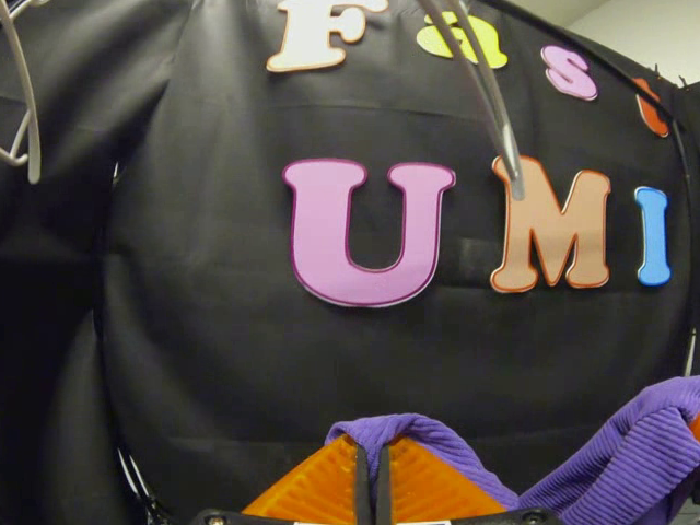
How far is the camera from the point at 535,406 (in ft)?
1.818

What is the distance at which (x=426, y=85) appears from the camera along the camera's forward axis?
61.3cm

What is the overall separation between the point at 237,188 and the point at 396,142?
296mm

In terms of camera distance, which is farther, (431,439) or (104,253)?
(104,253)

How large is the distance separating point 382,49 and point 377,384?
763 millimetres

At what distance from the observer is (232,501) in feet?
1.628

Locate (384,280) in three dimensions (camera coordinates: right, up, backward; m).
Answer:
(0.058, -0.034, -0.583)

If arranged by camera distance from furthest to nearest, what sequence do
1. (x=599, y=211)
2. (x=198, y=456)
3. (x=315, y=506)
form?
1. (x=599, y=211)
2. (x=198, y=456)
3. (x=315, y=506)

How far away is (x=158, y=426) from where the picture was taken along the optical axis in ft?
1.633

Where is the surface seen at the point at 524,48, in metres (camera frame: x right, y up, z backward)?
(0.443, 0.643, -0.668)

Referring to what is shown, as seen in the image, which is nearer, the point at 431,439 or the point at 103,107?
the point at 431,439

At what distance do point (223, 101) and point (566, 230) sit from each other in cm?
73.4

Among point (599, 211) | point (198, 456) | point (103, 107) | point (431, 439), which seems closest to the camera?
point (431, 439)

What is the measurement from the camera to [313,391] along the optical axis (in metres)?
0.553

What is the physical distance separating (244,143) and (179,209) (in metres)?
0.176

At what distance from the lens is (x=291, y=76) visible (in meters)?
0.606

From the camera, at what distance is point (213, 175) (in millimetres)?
568

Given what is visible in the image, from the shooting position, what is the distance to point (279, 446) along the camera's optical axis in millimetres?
531

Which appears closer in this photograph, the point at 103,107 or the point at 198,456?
the point at 103,107

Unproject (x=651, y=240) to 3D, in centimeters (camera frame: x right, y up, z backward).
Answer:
(72.6, 6.8, -61.4)

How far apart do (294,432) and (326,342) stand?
19.6cm

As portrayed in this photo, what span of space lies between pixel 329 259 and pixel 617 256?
0.629m

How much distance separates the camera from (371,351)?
22.60 inches
